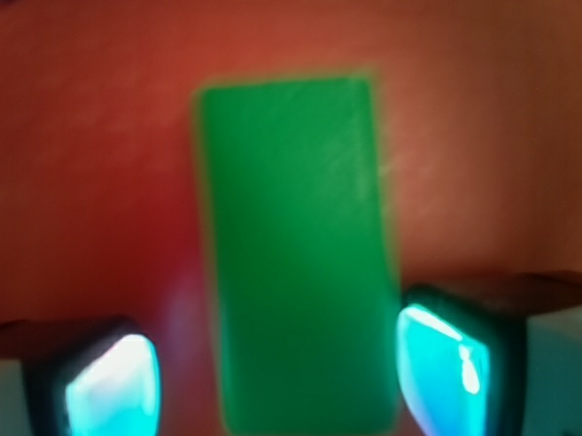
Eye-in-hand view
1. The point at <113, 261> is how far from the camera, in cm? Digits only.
7.0
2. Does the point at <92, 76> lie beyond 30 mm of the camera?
Yes
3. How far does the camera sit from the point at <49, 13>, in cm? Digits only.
6.5
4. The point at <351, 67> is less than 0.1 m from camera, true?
Yes
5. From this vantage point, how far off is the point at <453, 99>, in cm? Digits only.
7.2
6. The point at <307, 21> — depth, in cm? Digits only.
6.9
